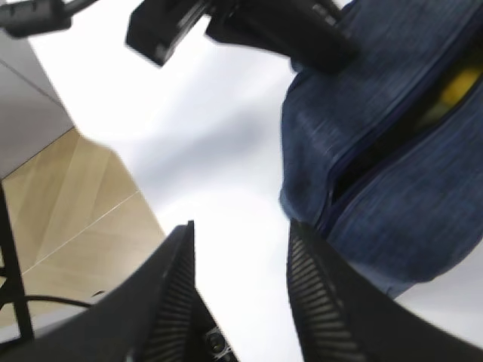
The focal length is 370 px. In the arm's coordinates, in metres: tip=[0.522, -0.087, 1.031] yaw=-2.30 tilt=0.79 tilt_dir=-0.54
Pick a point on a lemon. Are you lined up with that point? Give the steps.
Lemon: at (460, 86)
Spot straight below the gripper: (282, 278)
Offset right in the image: about 0.092 m
Offset up in the image: about 0.068 m
Image right, in the arm's axes = (cos(yaw), sin(yaw)) = (cos(-2.30), sin(-2.30)) = (-0.666, -0.746)
Image up, in the arm's axes = (-sin(yaw), cos(yaw)) = (0.746, -0.666)
Move = offset right * image right + offset up * image up = 0.092 * (-0.666, -0.746) + 0.068 * (0.746, -0.666) = (-0.011, -0.114) m
Target = tip + move = (0.522, -0.087) + (-0.011, -0.114) = (0.511, -0.201) m
Distance to move = sqrt((-0.011)^2 + (-0.114)^2) = 0.115 m
Lined up (within 0.02 m)? 0.115 >= 0.02, so no
